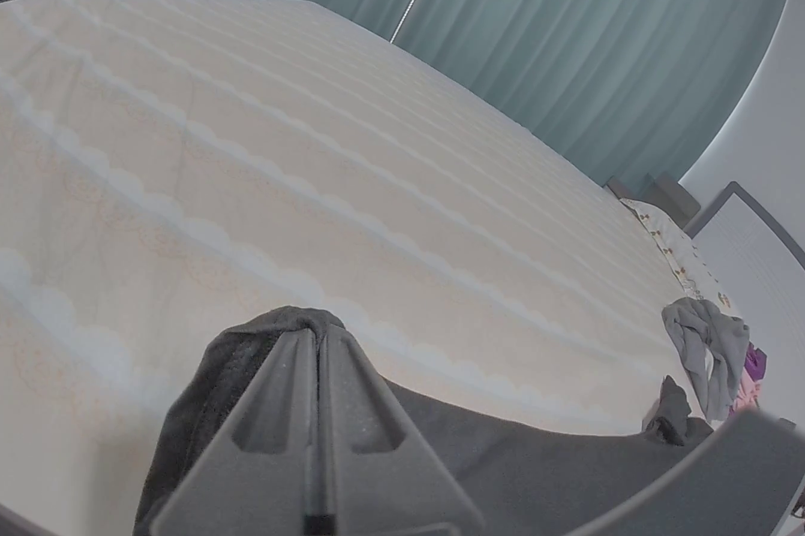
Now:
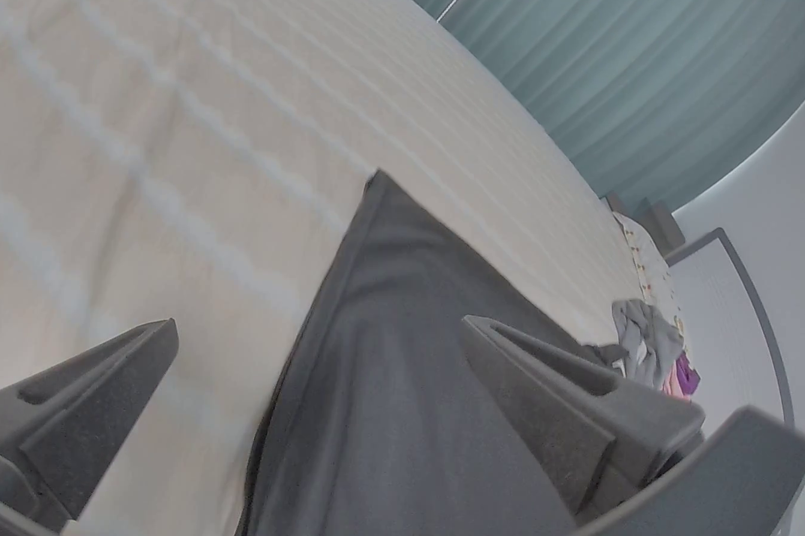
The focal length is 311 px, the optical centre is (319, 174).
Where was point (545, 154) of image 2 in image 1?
[540, 157]
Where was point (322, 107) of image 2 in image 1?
[195, 171]
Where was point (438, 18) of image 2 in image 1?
[391, 39]
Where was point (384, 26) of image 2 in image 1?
[320, 50]
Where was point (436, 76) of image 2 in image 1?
[393, 95]
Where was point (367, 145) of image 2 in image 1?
[277, 221]
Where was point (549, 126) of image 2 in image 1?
[532, 126]
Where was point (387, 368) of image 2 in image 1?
out of view
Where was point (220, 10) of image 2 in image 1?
[67, 62]
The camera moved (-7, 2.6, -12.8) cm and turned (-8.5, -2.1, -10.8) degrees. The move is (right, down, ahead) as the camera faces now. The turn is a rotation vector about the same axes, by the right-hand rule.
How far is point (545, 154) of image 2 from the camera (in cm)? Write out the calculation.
Match in image 1: (540, 157)
Lens distortion: too large to triangulate
Depth by eye: about 81.7 cm
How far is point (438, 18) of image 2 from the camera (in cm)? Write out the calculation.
Match in image 1: (391, 39)
Lens distortion: too large to triangulate
Depth by eye: about 129.6 cm
